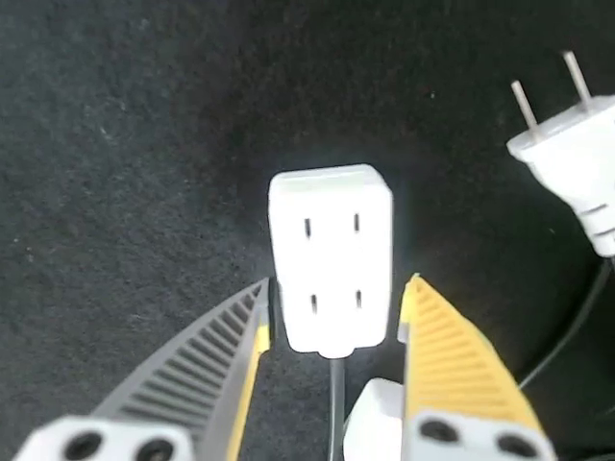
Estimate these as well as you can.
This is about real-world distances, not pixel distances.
Tell me the distance between the spot at [475, 24] and the spot at [582, 295]. Roughly is fine. Tell me briefly.
approx 3 inches

Please report the distance between the lens and the loose plug at [568, 159]. Roughly is fine. Tell me briefly.
4 inches from the camera.

Along the viewing direction, how far away is the spot at [43, 104]? Roughly is fine. Tell me briefly.
Close to 4 inches.

